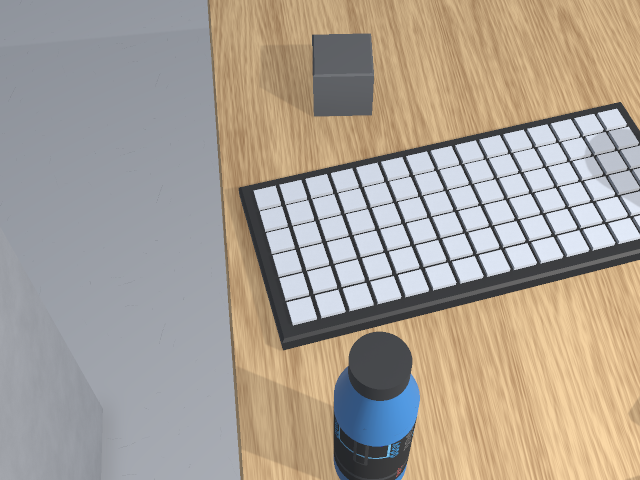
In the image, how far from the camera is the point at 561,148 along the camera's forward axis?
0.623 meters

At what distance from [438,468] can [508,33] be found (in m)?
0.384

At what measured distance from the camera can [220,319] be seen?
1608 mm

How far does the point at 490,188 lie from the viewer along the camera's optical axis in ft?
1.966

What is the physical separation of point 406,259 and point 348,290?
4.6 cm

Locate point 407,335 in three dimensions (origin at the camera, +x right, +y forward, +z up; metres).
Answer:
(0.057, 0.553, -0.062)

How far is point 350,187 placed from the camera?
0.602 m

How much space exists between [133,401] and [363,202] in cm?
104.1

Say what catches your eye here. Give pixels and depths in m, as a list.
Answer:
- bottle [375,409]: 0.406 m
- block [342,74]: 0.625 m

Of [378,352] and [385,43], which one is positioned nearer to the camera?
[378,352]

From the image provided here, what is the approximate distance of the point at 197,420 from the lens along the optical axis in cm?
149.4

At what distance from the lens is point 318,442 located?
20.21 inches

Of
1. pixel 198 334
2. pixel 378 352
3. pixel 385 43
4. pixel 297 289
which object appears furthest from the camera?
pixel 198 334

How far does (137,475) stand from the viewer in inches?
56.69

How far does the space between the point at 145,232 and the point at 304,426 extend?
126.0 cm

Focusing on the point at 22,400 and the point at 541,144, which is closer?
the point at 541,144

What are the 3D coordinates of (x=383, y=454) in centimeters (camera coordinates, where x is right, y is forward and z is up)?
(3.3, 43.9, -11.1)

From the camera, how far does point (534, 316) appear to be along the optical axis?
560mm
